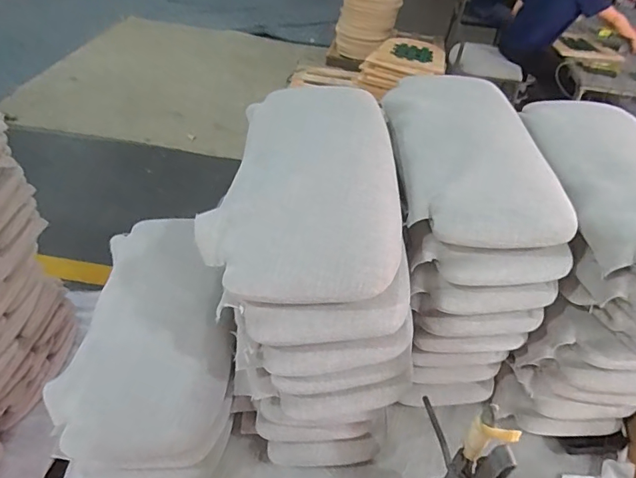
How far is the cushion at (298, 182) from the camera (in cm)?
60.8
